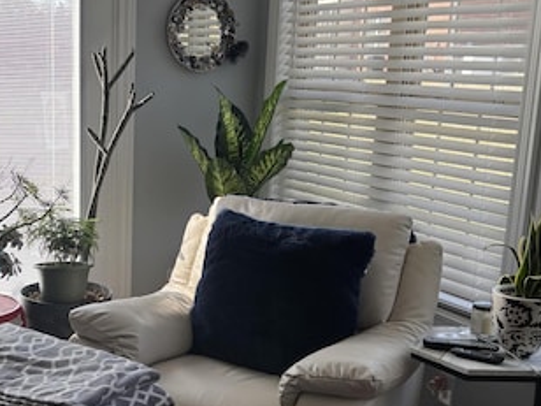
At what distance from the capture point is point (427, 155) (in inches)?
124

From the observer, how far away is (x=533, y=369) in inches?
87.6

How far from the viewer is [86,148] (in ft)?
11.5

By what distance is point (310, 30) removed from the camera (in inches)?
145

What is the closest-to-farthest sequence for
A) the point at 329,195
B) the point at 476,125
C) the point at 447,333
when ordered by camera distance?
the point at 447,333 → the point at 476,125 → the point at 329,195

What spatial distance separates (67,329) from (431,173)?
1503mm

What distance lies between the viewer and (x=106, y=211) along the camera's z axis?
362 cm

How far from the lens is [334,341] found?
2.47 metres

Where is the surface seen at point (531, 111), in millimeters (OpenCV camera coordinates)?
(819, -285, 2713)

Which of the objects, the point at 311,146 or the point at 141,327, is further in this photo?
the point at 311,146

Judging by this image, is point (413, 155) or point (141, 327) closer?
point (141, 327)

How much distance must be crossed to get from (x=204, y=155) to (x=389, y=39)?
88 centimetres

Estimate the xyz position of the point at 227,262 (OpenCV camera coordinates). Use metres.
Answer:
(-0.14, 0.19, 2.59)

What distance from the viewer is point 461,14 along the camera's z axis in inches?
114

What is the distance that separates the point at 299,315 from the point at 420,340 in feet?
1.23

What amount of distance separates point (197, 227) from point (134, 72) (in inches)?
38.0

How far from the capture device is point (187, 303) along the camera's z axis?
2.75 meters

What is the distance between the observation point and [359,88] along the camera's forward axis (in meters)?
3.42

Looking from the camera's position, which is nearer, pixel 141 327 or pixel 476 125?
pixel 141 327

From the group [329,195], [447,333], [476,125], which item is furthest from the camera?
[329,195]

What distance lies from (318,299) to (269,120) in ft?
4.08

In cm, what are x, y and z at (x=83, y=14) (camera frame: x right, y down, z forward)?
(-79, -79, 343)

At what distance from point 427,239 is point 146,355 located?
116 cm
